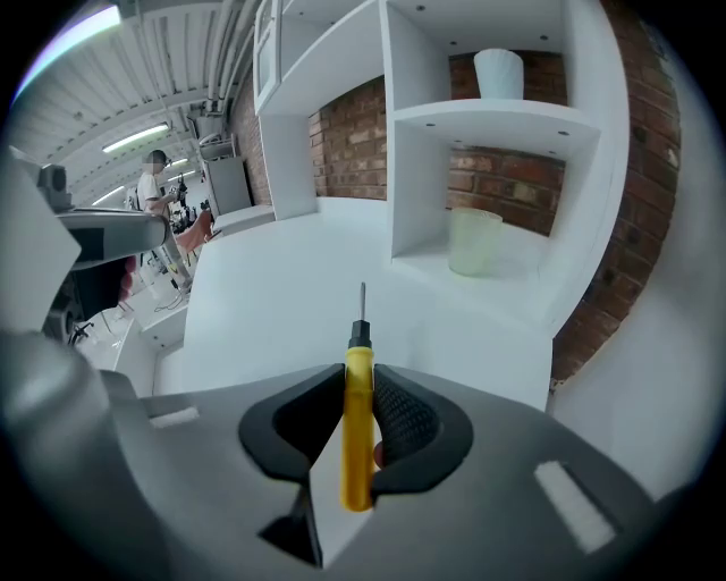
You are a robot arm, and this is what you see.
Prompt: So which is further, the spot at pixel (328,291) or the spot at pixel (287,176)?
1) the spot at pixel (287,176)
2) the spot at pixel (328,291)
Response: 1

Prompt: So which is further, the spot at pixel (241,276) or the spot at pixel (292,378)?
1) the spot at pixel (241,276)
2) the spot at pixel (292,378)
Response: 1

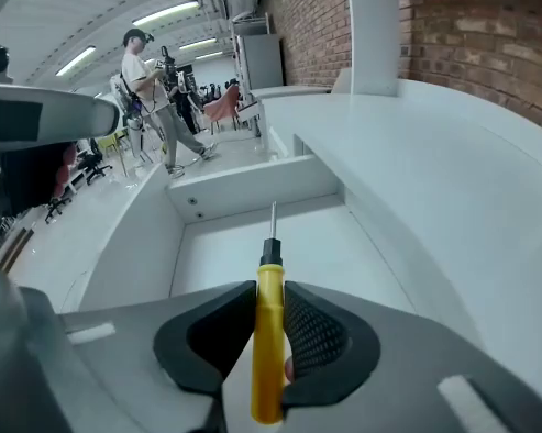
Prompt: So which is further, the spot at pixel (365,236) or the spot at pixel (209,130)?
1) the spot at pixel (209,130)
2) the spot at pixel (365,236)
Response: 1

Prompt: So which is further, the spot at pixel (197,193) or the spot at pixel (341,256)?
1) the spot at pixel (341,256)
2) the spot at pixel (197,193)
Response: 2

